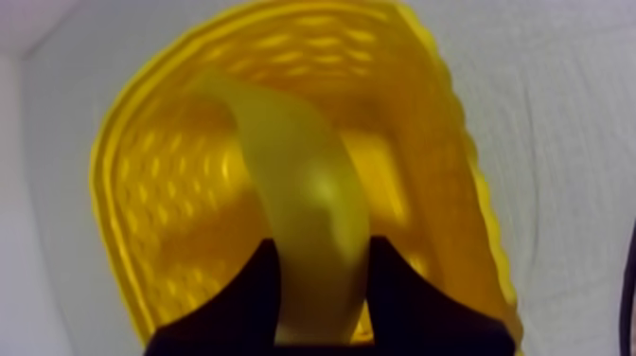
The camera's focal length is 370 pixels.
> distance camera the basket at (170,181)
Report lengths in cm. Number only.
21.7
> Is the spot at (21,144) nearer the camera than the spot at (560,192), or is it the reverse?
spot at (560,192)
> Does the camera see the spot at (227,163) at a greater distance than the spot at (18,79)?
No
